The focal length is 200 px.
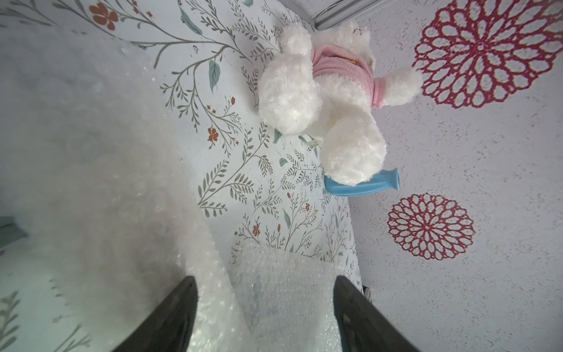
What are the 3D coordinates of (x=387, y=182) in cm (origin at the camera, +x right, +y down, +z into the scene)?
(21.3, 1.4, 34.9)

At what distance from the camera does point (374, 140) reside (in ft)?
0.701

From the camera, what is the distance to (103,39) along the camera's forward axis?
0.128 metres

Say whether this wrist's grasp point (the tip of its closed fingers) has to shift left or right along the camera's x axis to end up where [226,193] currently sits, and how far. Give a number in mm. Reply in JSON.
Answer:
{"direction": "left", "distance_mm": 42}

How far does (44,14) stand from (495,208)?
71.0cm

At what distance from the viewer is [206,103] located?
0.613 feet

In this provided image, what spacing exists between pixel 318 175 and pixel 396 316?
0.561m

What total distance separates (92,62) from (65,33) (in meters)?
0.016

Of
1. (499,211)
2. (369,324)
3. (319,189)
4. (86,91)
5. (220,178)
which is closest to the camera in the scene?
(369,324)

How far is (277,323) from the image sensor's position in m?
0.236

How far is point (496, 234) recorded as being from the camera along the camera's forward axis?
434mm

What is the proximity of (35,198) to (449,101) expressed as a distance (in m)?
0.624

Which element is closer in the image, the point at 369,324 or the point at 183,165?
the point at 369,324

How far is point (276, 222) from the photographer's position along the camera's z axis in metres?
0.257

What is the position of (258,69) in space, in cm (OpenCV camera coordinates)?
(-1.2, -12.9, 25.8)

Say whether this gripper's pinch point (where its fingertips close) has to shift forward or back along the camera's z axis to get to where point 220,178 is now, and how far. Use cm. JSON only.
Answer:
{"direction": "forward", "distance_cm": 9.7}

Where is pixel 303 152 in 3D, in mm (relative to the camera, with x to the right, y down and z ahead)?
(63, -36, 342)

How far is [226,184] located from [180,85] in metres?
0.092

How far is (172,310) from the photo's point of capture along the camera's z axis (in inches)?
2.84

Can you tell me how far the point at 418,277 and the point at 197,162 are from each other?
2.206ft

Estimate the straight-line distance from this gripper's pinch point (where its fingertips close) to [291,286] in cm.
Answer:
19.4

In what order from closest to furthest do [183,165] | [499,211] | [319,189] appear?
[183,165]
[319,189]
[499,211]

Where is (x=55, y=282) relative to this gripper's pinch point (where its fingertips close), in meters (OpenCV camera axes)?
(-0.102, -0.002, -0.001)

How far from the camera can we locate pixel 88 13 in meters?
0.123

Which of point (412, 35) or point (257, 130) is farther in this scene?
point (412, 35)

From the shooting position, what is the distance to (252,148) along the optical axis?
0.759 ft

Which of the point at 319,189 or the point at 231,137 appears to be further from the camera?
the point at 319,189
